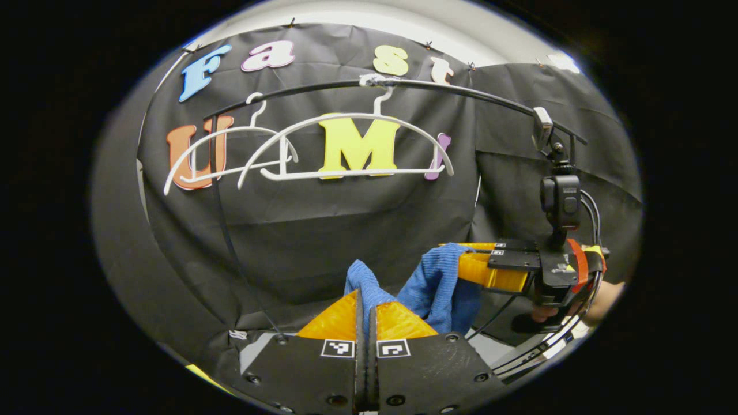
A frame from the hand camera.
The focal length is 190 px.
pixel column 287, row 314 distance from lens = 84.9 centimeters
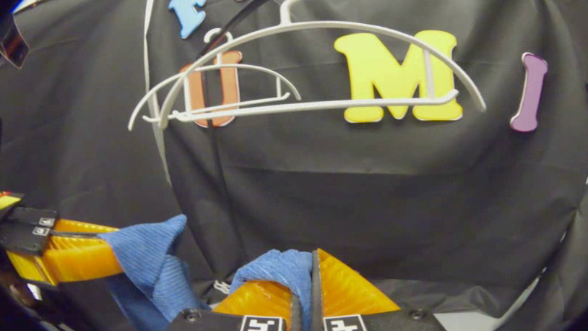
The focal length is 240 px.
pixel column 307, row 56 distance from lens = 62.7 centimeters
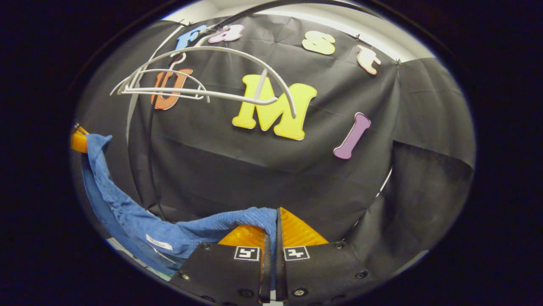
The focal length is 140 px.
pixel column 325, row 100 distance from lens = 55.9 centimeters
